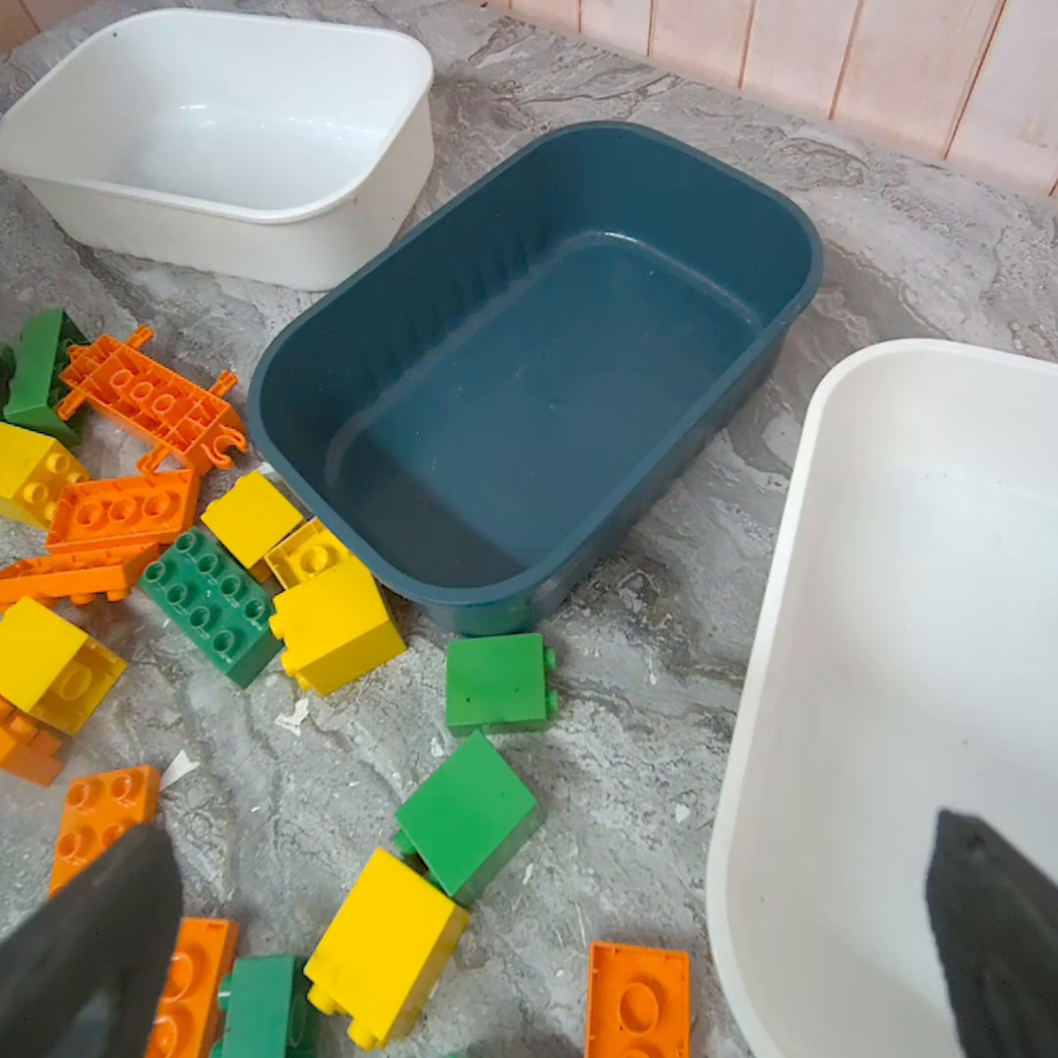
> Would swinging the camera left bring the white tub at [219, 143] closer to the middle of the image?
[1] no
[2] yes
[2]
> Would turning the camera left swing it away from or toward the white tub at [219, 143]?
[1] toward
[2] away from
[1]
